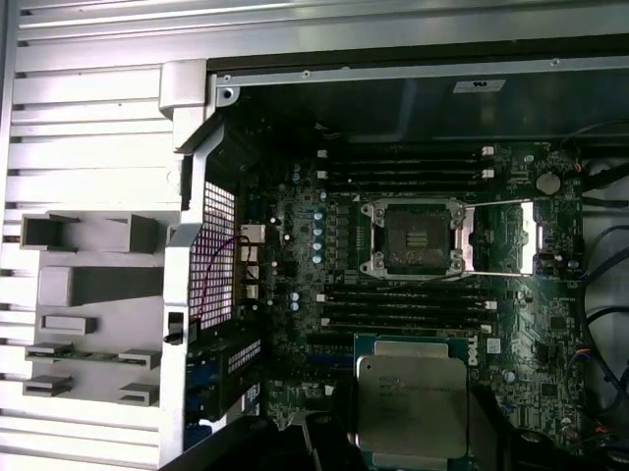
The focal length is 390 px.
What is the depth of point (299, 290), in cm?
36.3
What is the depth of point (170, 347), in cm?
22.9
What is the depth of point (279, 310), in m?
0.365
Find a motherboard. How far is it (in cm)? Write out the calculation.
Position in the image: (446, 247)
Endpoints: (243, 294), (574, 294)
Size in the image = 574 - 243 = 331 px
Real size ≈ 28.6 cm
Distance from the camera = focal length · real size / size in the image = 390 · 28.6 / 331 = 33.7 cm
